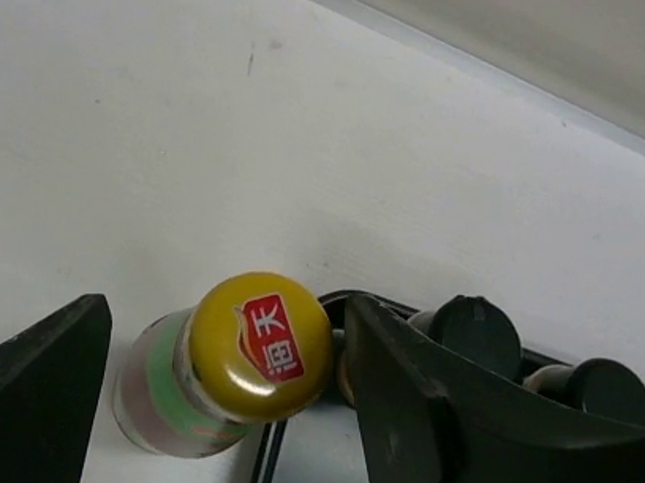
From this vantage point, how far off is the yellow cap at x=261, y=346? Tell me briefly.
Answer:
From the viewpoint of this photo, the yellow cap at x=261, y=346 is 13.2 centimetres away.
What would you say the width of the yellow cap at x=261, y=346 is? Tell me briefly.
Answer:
Edge to edge, the yellow cap at x=261, y=346 spans 3.1 centimetres.
